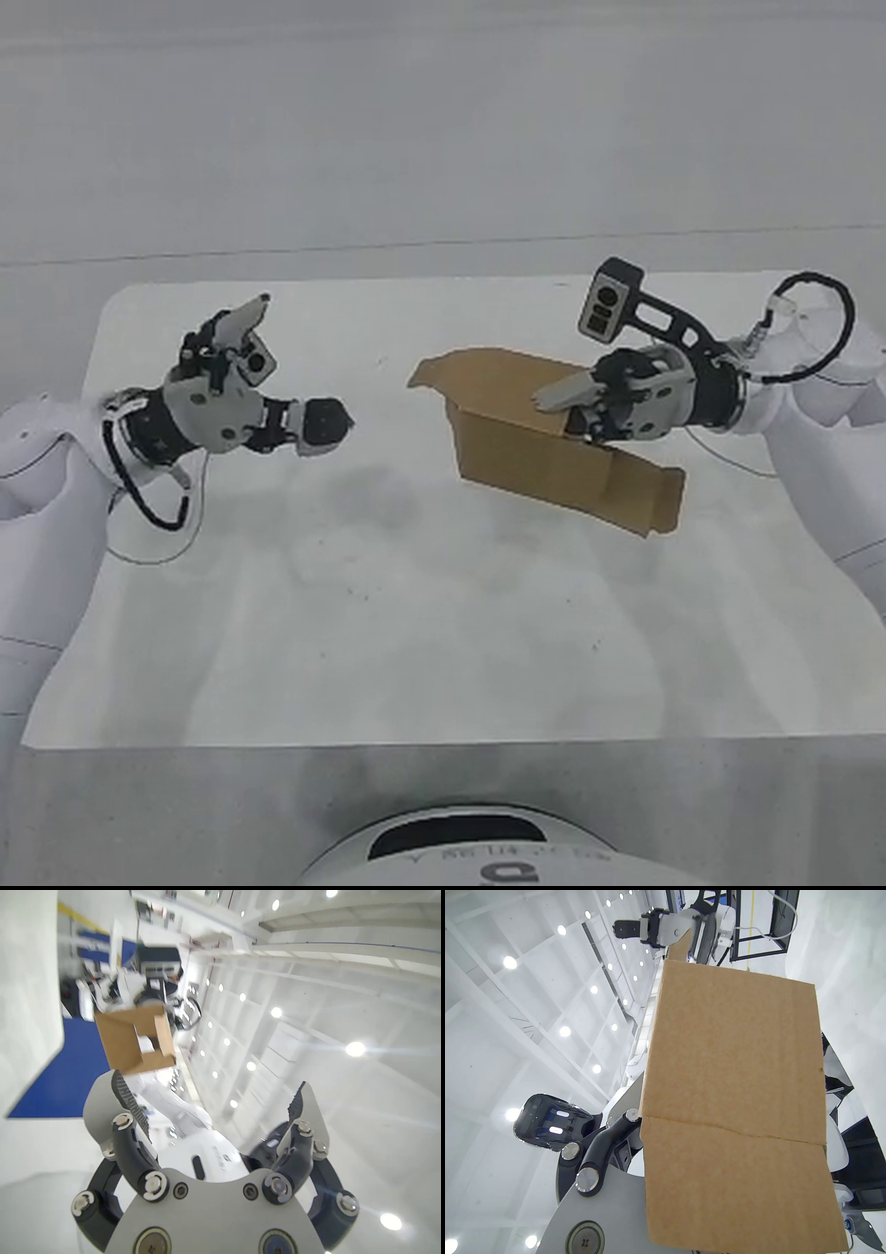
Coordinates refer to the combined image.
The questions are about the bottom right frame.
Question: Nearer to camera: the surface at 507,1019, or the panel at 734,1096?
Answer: The panel at 734,1096.

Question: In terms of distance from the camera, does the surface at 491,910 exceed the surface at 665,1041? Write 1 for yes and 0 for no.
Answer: 1

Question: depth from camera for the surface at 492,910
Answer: 3.08 metres.

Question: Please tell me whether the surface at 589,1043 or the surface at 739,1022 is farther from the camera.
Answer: The surface at 589,1043.

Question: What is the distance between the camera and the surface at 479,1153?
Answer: 3.19 metres.

